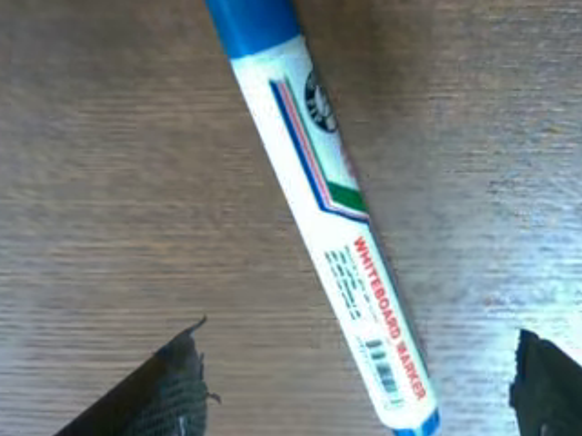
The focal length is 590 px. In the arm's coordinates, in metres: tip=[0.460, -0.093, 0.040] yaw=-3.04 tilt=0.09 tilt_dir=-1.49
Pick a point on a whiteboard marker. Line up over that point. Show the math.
Whiteboard marker: at (311, 153)
Going straight down, the gripper lands at: (363, 260)
Offset right in the picture: about -0.010 m
Offset up in the picture: about 0.025 m
Picture right, in the arm's axes = (cos(yaw), sin(yaw)) = (cos(-3.04), sin(-3.04)) = (-0.995, -0.101)
Picture up, in the arm's axes = (-sin(yaw), cos(yaw)) = (0.101, -0.995)
Move = offset right * picture right + offset up * picture up = -0.010 * (-0.995, -0.101) + 0.025 * (0.101, -0.995) = (0.012, -0.024) m
New position = tip + move = (0.460, -0.093) + (0.012, -0.024) = (0.472, -0.117) m
Length of the move = sqrt(0.012^2 + (-0.024)^2) = 0.027 m
Lined up before moving (within 0.02 m)? 0.027 >= 0.02, so no
